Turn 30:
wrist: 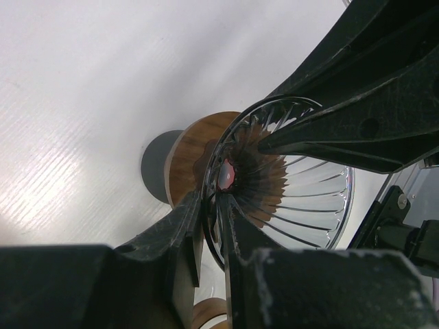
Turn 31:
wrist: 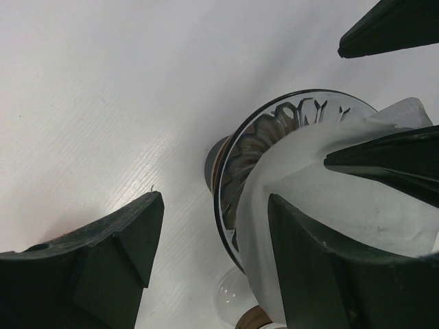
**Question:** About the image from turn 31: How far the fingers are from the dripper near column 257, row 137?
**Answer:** Roughly 40 millimeters

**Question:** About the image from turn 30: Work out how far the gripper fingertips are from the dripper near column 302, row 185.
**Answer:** Roughly 71 millimeters

